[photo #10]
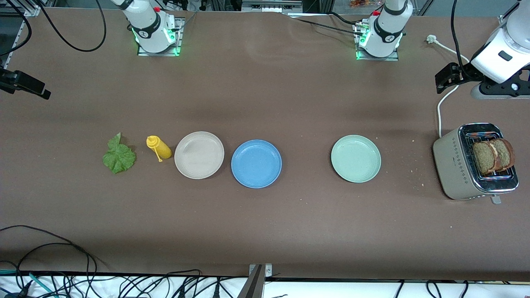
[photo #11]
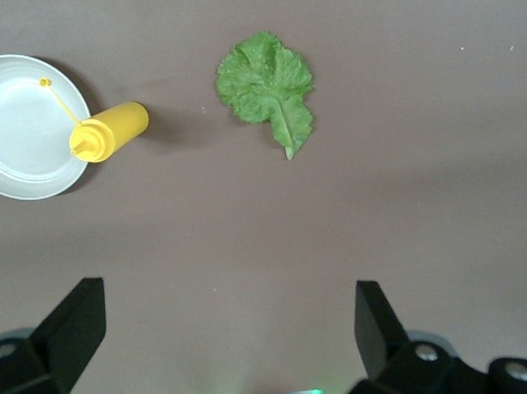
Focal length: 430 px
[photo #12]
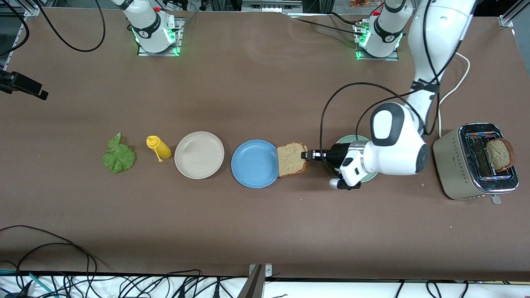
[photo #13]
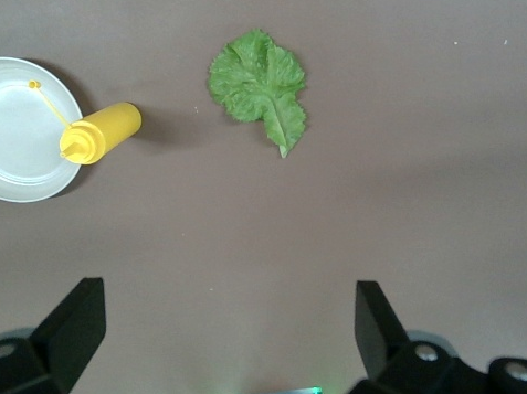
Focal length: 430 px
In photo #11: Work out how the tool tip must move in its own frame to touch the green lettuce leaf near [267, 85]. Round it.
Right by 2 centimeters; up by 8 centimeters; forward by 41 centimeters.
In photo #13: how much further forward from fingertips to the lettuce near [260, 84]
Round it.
41 centimeters.
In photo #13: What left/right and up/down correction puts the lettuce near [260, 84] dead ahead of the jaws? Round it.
Right by 1 centimeter; up by 8 centimeters.
